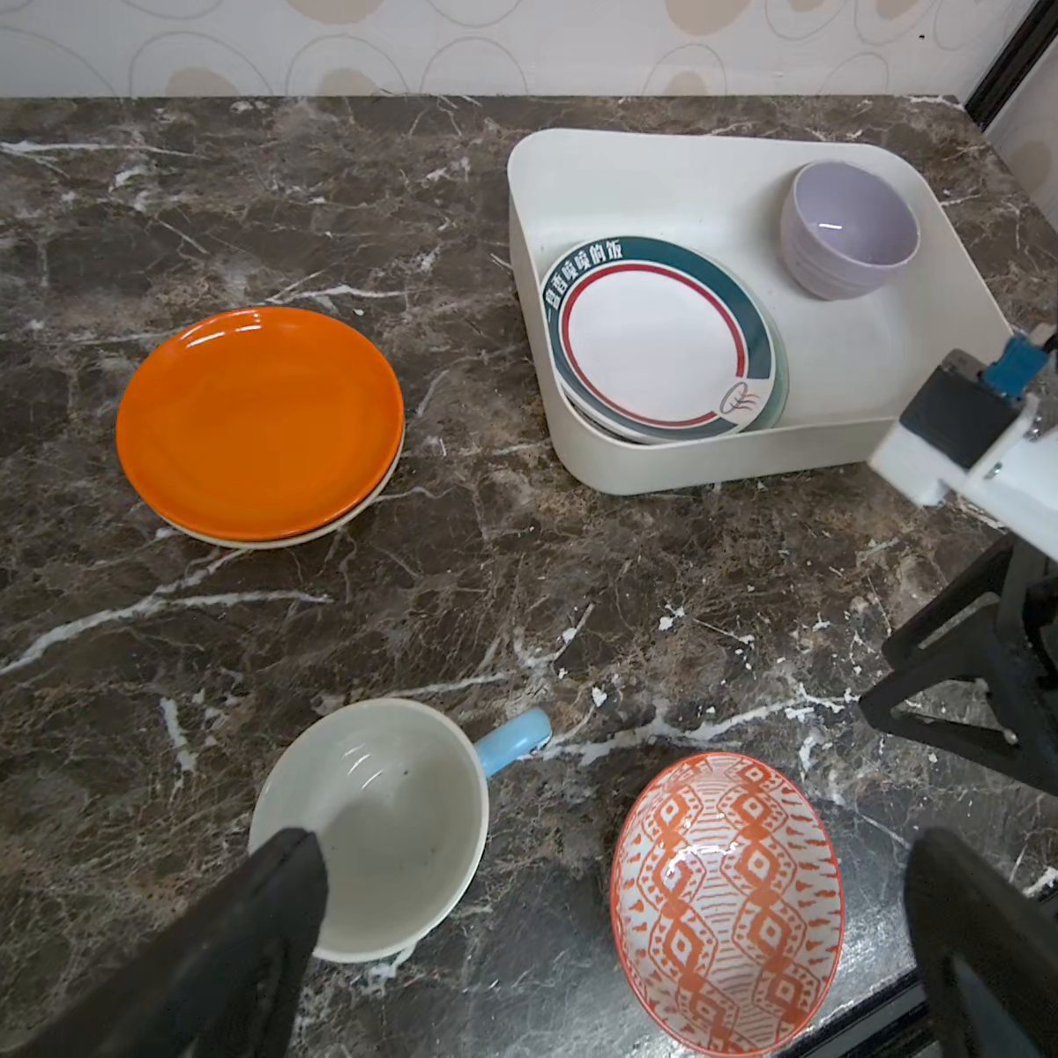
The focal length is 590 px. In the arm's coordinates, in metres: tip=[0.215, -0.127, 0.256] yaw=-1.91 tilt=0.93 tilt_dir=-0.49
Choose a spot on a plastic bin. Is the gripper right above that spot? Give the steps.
Plastic bin: at (689, 473)
Going straight down, the gripper lands at: (510, 848)
Gap right in the picture ~ 0.098 m
Gap up in the picture ~ 0.205 m
Picture right, in the arm's axes = (cos(yaw), sin(yaw)) = (cos(-1.91), sin(-1.91)) = (-0.333, -0.943)
Picture up, in the arm's axes = (-sin(yaw), cos(yaw)) = (0.943, -0.333)
Move = gap right * picture right + gap up * picture up = 0.098 * (-0.333, -0.943) + 0.205 * (0.943, -0.333) = (0.161, -0.161) m
Target = tip + move = (0.215, -0.127) + (0.161, -0.161) = (0.376, -0.288) m
Length of the move = sqrt(0.161**2 + (-0.161)**2) = 0.228 m
Lined up (within 0.02 m)? 0.228 >= 0.02, so no
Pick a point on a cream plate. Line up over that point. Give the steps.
Cream plate: at (289, 542)
Going straight down, the gripper lands at: (510, 848)
Gap right in the picture ~ -0.135 m
Gap up in the picture ~ 0.145 m
Picture right, in the arm's axes = (cos(yaw), sin(yaw)) = (cos(-1.91), sin(-1.91)) = (-0.333, -0.943)
Picture up, in the arm's axes = (-sin(yaw), cos(yaw)) = (0.943, -0.333)
Move = gap right * picture right + gap up * picture up = -0.135 * (-0.333, -0.943) + 0.145 * (0.943, -0.333) = (0.182, 0.079) m
Target = tip + move = (0.215, -0.127) + (0.182, 0.079) = (0.397, -0.048) m
Length of the move = sqrt(0.182**2 + 0.079**2) = 0.198 m
Lined up to begin with (within 0.02 m)? 0.198 >= 0.02, so no
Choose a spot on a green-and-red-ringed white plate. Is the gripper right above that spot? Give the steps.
Green-and-red-ringed white plate: at (658, 345)
Going straight down, the gripper lands at: (510, 848)
Gap right in the picture ~ 0.085 m
Gap up in the picture ~ 0.314 m
Picture right, in the arm's axes = (cos(yaw), sin(yaw)) = (cos(-1.91), sin(-1.91)) = (-0.333, -0.943)
Picture up, in the arm's axes = (-sin(yaw), cos(yaw)) = (0.943, -0.333)
Move = gap right * picture right + gap up * picture up = 0.085 * (-0.333, -0.943) + 0.314 * (0.943, -0.333) = (0.268, -0.185) m
Target = tip + move = (0.215, -0.127) + (0.268, -0.185) = (0.483, -0.312) m
Length of the move = sqrt(0.268**2 + (-0.185)**2) = 0.326 m
Lined up (within 0.02 m)? 0.326 >= 0.02, so no
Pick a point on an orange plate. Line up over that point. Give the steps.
Orange plate: at (259, 421)
Going straight down, the gripper lands at: (510, 848)
Gap right in the picture ~ -0.169 m
Gap up in the picture ~ 0.219 m
Picture right, in the arm's axes = (cos(yaw), sin(yaw)) = (cos(-1.91), sin(-1.91)) = (-0.333, -0.943)
Picture up, in the arm's axes = (-sin(yaw), cos(yaw)) = (0.943, -0.333)
Move = gap right * picture right + gap up * picture up = -0.169 * (-0.333, -0.943) + 0.219 * (0.943, -0.333) = (0.263, 0.086) m
Target = tip + move = (0.215, -0.127) + (0.263, 0.086) = (0.478, -0.041) m
Length of the move = sqrt(0.263**2 + 0.086**2) = 0.277 m
Lined up to begin with (within 0.02 m)? 0.277 >= 0.02, so no
